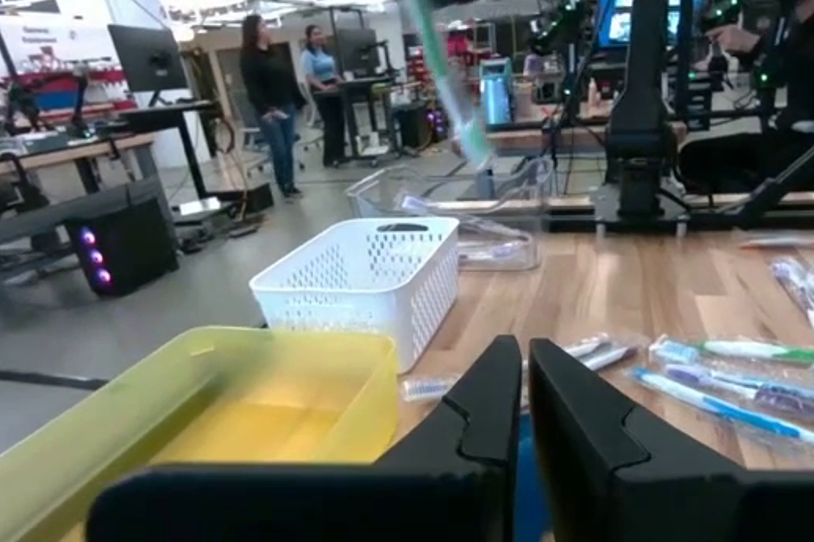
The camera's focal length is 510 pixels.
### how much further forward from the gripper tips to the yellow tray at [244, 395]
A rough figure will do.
276 millimeters ahead.

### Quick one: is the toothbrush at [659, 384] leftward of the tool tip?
No.

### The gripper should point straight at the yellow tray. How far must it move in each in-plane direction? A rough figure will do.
210 millimeters to the left and 183 millimeters down in the tool frame.

